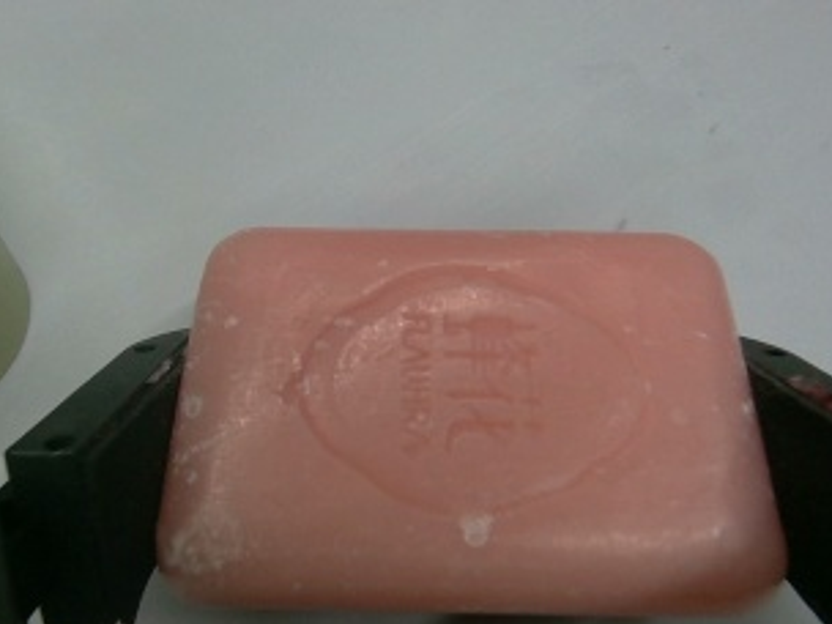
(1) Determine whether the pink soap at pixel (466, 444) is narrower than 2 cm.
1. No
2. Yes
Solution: 1.
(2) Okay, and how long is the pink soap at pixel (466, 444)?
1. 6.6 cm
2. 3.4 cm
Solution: 1.
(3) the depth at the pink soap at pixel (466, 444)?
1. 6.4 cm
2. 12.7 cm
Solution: 1.
